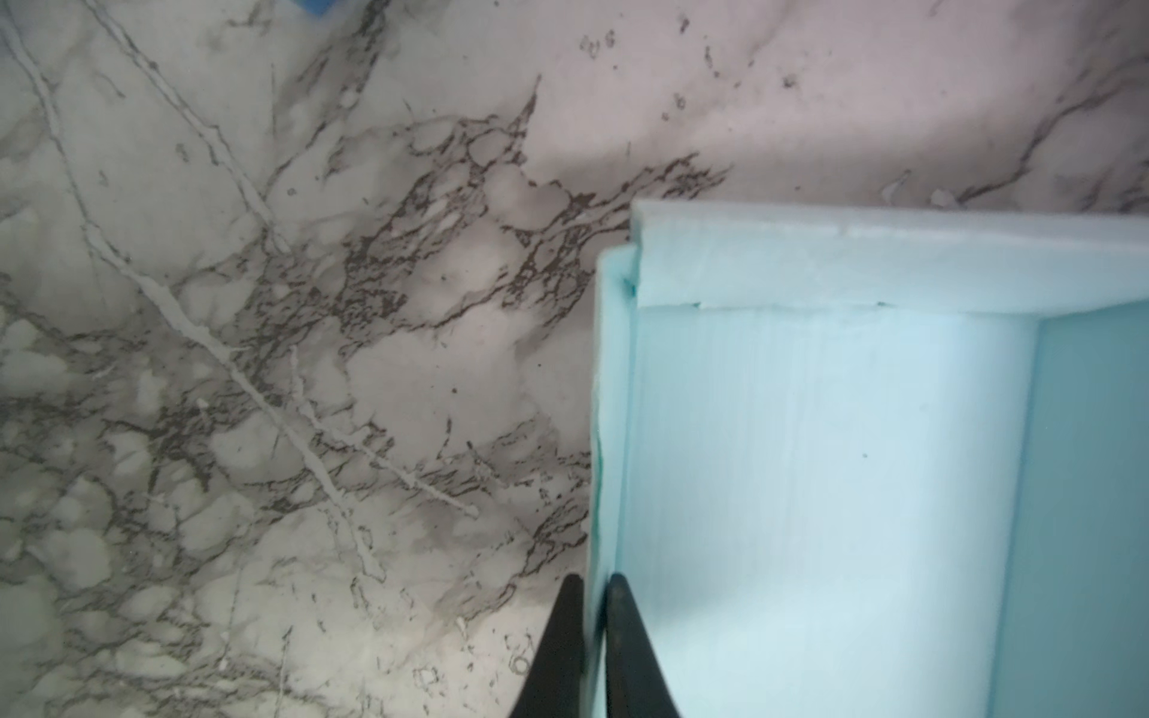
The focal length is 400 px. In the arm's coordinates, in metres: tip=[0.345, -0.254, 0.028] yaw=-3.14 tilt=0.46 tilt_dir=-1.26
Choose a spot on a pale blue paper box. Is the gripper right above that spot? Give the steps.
Pale blue paper box: pixel (871, 410)
Where the gripper would land: (600, 551)
Error right in the picture: about 0.070 m
Error up in the picture: about 0.041 m
Picture right, in the arm's axes = (cos(yaw), sin(yaw)) = (cos(-3.14), sin(-3.14)) = (-1.000, -0.002)
Picture up, in the arm's axes = (-sin(yaw), cos(yaw)) = (0.002, -1.000)
Move = error right * picture right + error up * picture up = 0.070 * (-1.000, -0.002) + 0.041 * (0.002, -1.000) = (-0.070, -0.041) m
Target = tip + move = (0.345, -0.254) + (-0.070, -0.041) = (0.275, -0.295) m
Length of the move = sqrt((-0.070)^2 + (-0.041)^2) = 0.081 m
Lined up (within 0.02 m)? 0.081 >= 0.02, so no
